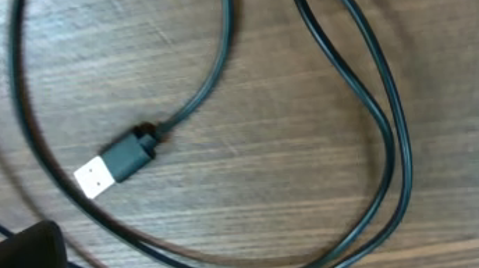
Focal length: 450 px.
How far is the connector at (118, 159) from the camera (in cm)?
16.7
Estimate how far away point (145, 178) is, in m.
0.177
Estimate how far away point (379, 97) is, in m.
0.160
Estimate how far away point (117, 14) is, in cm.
16.1
